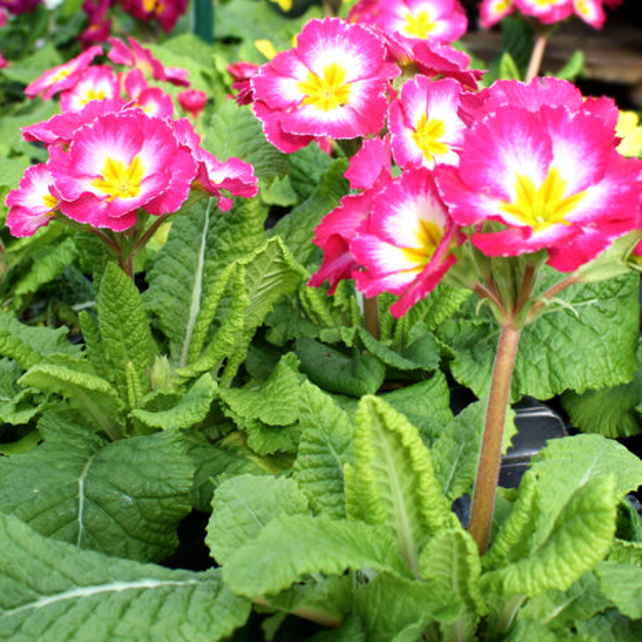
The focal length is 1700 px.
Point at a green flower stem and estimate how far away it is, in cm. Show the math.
Pixel: (494, 436)
Opposite edges: (480, 551), (510, 321)
Span in the image = sqrt((510 - 480)^2 + (551 - 321)^2) = 232 px
Actual span: about 7.4 cm
Depth = focal length * actual span / span in the image = 1700 * 7.4 / 232 = 54.2 cm
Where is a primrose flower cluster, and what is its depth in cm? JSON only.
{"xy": [457, 156], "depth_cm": 56.7}
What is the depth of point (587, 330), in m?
0.66
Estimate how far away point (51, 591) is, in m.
0.55
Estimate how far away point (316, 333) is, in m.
0.66
